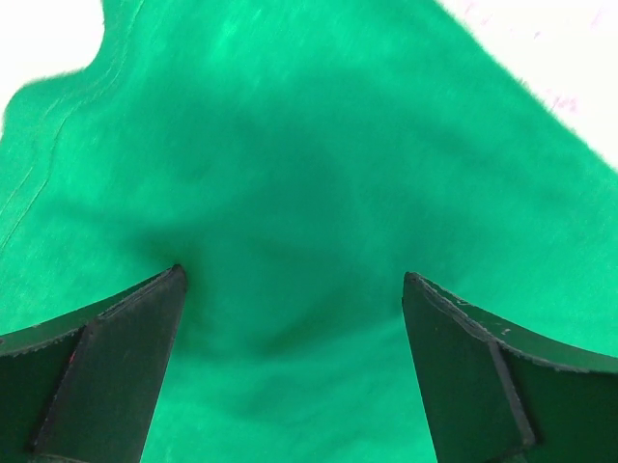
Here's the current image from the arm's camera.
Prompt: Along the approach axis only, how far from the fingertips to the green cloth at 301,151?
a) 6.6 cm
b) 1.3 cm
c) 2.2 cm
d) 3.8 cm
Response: d) 3.8 cm

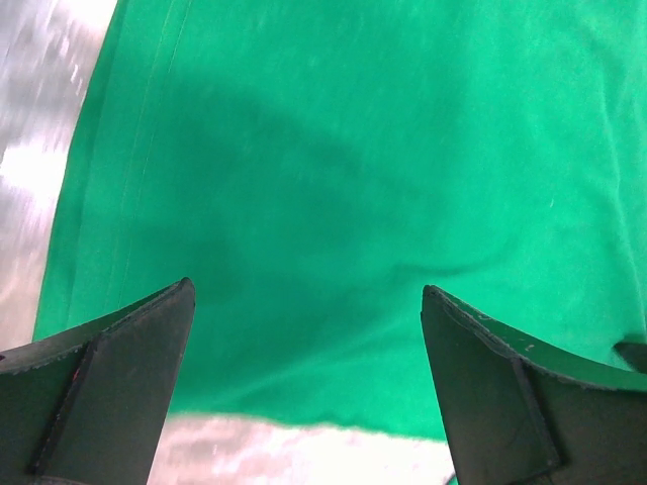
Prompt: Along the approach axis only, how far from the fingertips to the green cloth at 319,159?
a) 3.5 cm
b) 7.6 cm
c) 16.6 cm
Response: b) 7.6 cm

